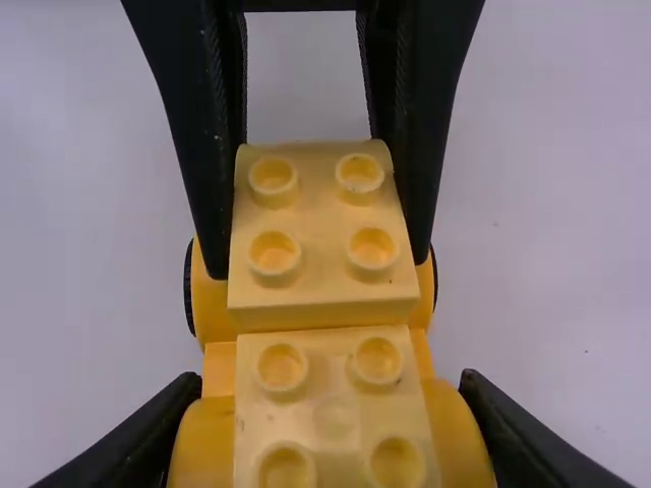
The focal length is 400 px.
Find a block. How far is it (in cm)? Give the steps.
Position in the image: (331, 412)
Edge pixels: (235, 406), (425, 406)
Size in pixels = 425 - 235 = 190 px
True size: about 3.1 cm
Distance from the camera = focal length * true size / size in pixels = 400 * 3.1 / 190 = 6.5 cm
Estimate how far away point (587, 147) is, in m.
0.165
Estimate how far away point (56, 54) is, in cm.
18.7
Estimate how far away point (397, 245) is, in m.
0.072
